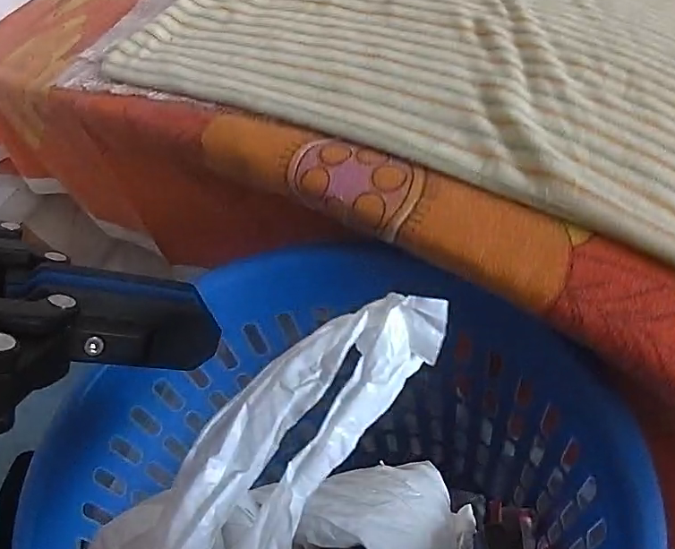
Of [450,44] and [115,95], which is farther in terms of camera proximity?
[115,95]

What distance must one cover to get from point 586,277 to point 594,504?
0.096 metres

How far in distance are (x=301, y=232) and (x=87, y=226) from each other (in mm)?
623

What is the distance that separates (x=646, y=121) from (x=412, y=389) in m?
0.190

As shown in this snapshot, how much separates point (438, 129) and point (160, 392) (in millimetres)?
177

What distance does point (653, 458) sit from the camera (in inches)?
6.62

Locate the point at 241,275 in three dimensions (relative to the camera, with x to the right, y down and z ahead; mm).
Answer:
(-43, 0, 246)

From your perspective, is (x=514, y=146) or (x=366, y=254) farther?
(x=366, y=254)

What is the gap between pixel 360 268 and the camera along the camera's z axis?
23.8 cm

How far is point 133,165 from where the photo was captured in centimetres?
31.0

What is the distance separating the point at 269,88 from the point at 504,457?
0.734ft

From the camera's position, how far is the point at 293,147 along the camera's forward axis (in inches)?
8.17

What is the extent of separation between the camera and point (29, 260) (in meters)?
0.142

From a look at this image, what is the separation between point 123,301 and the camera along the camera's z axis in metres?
0.135

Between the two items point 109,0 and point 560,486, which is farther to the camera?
point 109,0

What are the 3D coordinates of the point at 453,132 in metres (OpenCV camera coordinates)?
(0.040, -0.052, 0.191)

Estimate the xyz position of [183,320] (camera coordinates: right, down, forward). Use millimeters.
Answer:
(-42, 11, 146)

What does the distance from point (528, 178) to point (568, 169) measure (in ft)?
0.044

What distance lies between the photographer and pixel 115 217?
462 mm

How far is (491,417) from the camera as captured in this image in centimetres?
26.8

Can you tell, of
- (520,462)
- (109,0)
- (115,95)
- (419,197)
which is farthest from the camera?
(109,0)

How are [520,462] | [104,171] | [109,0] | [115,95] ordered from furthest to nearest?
[109,0] > [104,171] > [115,95] > [520,462]

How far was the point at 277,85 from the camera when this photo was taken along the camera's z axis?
23.8cm
